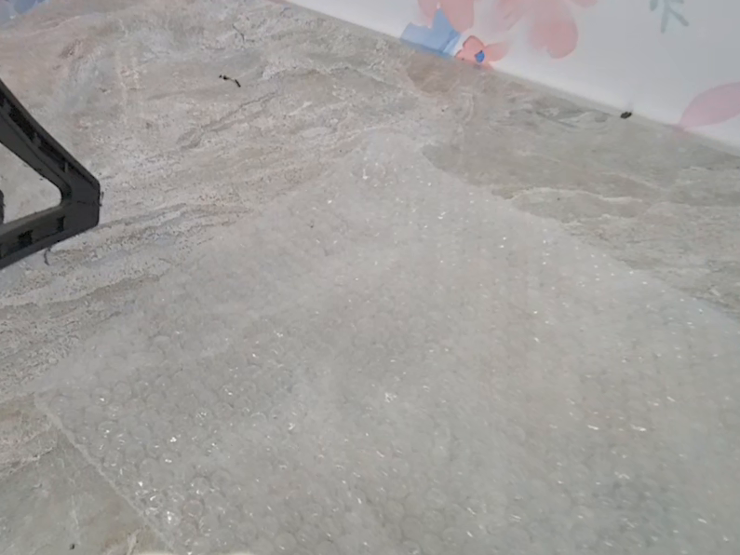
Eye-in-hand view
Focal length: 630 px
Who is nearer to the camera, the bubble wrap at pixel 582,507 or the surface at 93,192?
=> surface at 93,192
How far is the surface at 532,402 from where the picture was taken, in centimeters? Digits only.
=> 35.6
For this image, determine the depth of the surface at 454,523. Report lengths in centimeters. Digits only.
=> 29.9
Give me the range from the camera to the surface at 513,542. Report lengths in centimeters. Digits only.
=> 29.7
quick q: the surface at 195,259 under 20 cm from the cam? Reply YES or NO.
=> NO
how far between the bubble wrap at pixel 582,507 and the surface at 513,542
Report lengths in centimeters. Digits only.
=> 4.0
